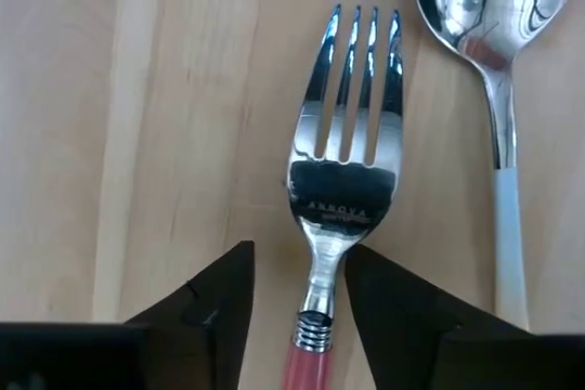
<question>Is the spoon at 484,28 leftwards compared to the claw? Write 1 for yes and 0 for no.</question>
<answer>0</answer>
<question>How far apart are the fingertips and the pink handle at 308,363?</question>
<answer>30 mm</answer>
